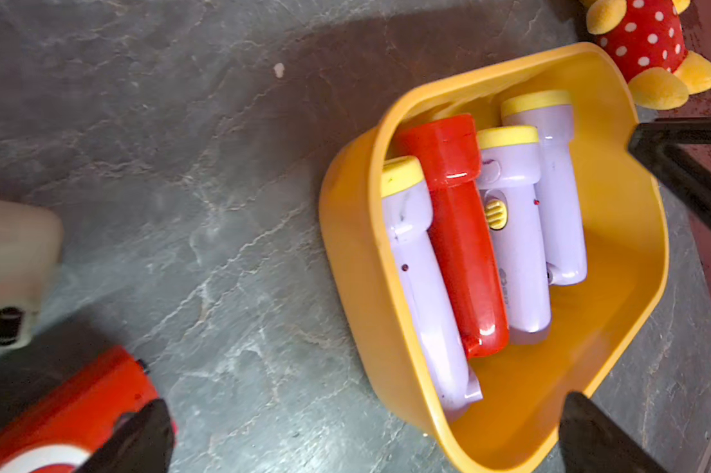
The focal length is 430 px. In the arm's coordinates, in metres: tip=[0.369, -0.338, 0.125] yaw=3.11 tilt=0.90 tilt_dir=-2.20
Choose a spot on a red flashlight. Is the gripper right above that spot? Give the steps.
Red flashlight: at (441, 141)
Where the gripper would land: (215, 355)
Error right in the image ≈ 0.095 m
Error up in the image ≈ 0.093 m
Image right, in the arm's axes = (cos(yaw), sin(yaw)) = (cos(3.11), sin(3.11)) = (-1.000, 0.032)
Image up, in the arm's axes = (-sin(yaw), cos(yaw)) = (-0.032, -1.000)
Move = error right · image right + error up · image up = 0.095 · (-1.000, 0.032) + 0.093 · (-0.032, -1.000) = (-0.098, -0.090) m
New position = tip + move = (0.369, -0.338) + (-0.098, -0.090) = (0.271, -0.428) m
Distance to move = √((-0.098)² + (-0.090)²) = 0.133 m
Lined up (within 0.02 m)? 0.133 ≥ 0.02, so no
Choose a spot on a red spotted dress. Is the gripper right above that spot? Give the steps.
Red spotted dress: at (643, 42)
Where the gripper would land: (215, 355)
Error right in the image ≈ 0.324 m
Error up in the image ≈ 0.211 m
Image right, in the arm's axes = (cos(yaw), sin(yaw)) = (cos(3.11), sin(3.11)) = (-1.000, 0.032)
Image up, in the arm's axes = (-sin(yaw), cos(yaw)) = (-0.032, -1.000)
Move = error right · image right + error up · image up = 0.324 · (-1.000, 0.032) + 0.211 · (-0.032, -1.000) = (-0.331, -0.201) m
New position = tip + move = (0.369, -0.338) + (-0.331, -0.201) = (0.038, -0.539) m
Distance to move = √((-0.331)² + (-0.201)²) = 0.387 m
Lined up (within 0.02 m)? 0.387 ≥ 0.02, so no
